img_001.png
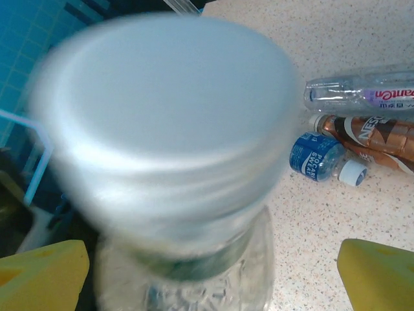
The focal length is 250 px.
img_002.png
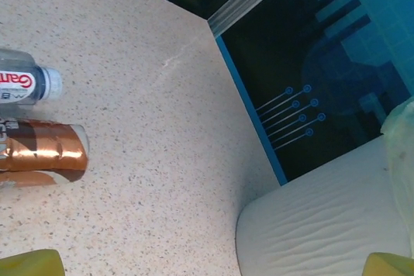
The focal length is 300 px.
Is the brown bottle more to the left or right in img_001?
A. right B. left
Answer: A
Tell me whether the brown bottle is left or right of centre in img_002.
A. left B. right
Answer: A
